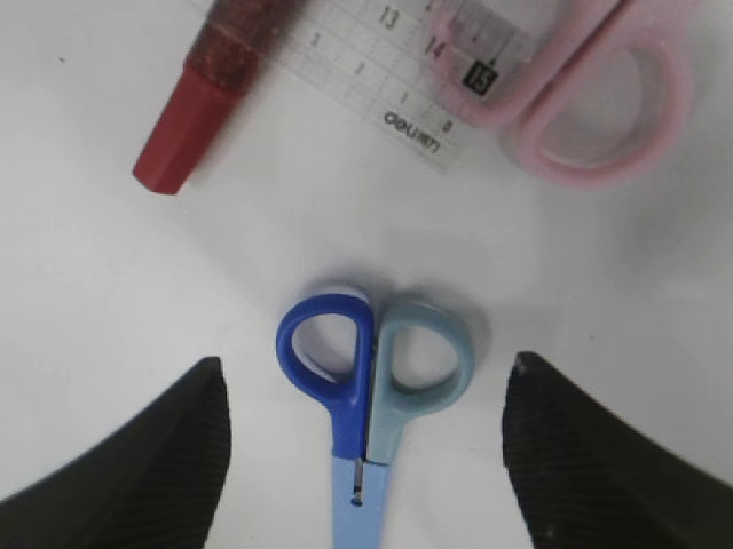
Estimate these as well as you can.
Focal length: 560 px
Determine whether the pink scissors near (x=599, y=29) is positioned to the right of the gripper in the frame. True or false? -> True.
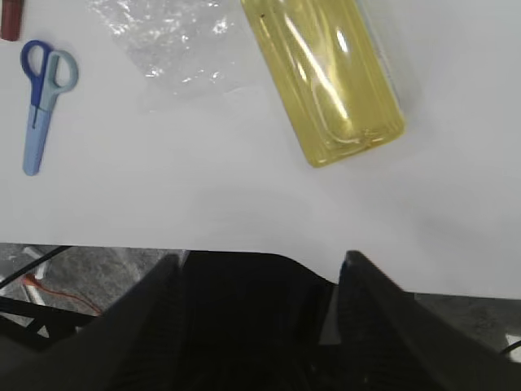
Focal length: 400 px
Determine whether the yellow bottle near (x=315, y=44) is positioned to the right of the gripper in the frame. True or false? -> True.
